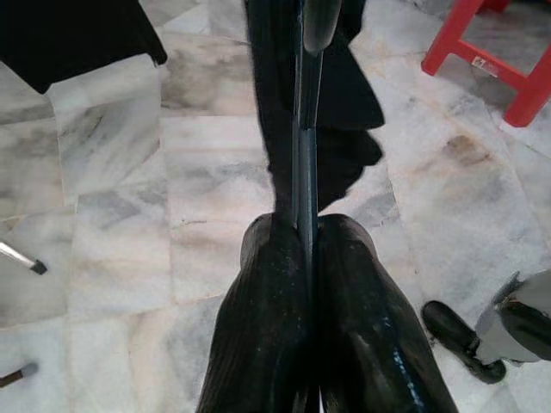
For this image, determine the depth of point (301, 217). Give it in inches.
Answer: Its depth is about 3.3in.
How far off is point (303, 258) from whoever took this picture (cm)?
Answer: Estimated at 7.5cm.
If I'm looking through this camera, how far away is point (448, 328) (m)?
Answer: Point (448, 328) sits about 0.732m away.
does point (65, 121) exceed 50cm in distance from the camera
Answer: yes
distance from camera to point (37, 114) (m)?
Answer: Estimated at 1.088m.
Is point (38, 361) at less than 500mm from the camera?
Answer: no
